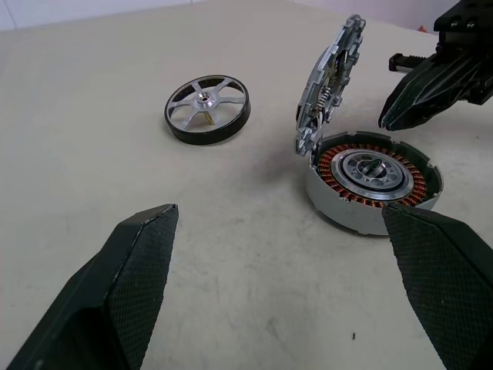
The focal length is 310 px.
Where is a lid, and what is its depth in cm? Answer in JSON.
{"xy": [331, 85], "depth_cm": 17.7}
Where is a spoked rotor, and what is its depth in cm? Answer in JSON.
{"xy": [209, 110], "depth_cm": 26.7}
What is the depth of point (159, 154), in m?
0.246
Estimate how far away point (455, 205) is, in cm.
20.3
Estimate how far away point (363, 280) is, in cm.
17.1
